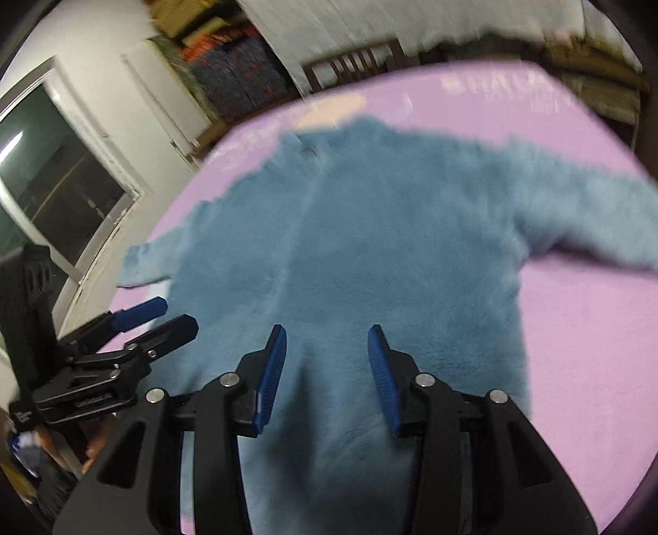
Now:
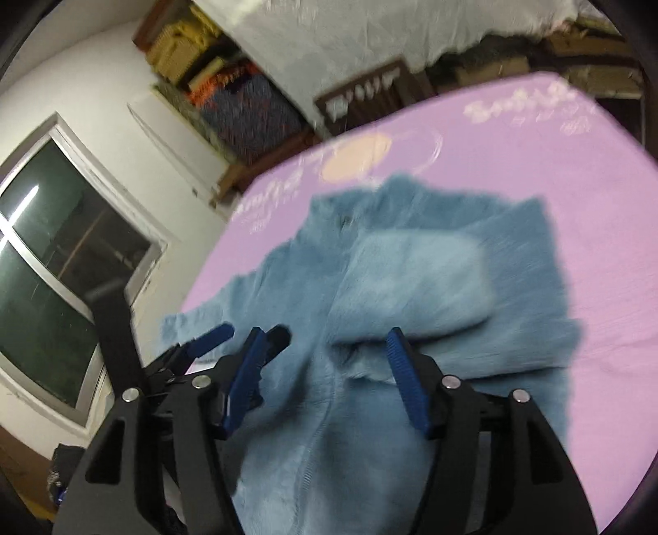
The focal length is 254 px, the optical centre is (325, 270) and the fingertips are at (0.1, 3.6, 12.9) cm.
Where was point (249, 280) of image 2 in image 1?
[213, 203]
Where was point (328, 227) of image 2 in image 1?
[292, 154]
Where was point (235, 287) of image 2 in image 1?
[199, 210]
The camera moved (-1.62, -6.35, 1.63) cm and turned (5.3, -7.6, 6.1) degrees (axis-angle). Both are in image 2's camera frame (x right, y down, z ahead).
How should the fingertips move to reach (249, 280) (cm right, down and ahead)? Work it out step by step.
Same point in image 1: (213, 203)
Lens distortion: too large to triangulate
Depth ≈ 35.3 cm
Right of the camera ≈ -11.0 cm
Down from the camera ≈ 1.5 cm
Offset = (right, down, depth) - fingertips = (-11.0, 1.5, 35.3) - (0.1, 3.6, 12.9) = (-11.1, -2.1, 22.4) cm
Is that point where the fingertips would close? no
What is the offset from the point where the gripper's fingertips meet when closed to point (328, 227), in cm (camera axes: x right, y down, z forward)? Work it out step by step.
Same point in image 1: (292, 154)
Lens distortion: too large to triangulate
Depth ≈ 29.6 cm
Right of the camera = (x - centre x) * depth / focal length = (328 - 325) * 29.6 / 254 = 0.3 cm
Down from the camera = (y - centre y) * depth / focal length = (227 - 270) * 29.6 / 254 = -5.0 cm
Offset = (right, down, depth) - fingertips = (0.3, -5.0, 29.6) - (0.1, 3.6, 12.9) = (0.2, -8.6, 16.7) cm
Is that point where the fingertips would close? no
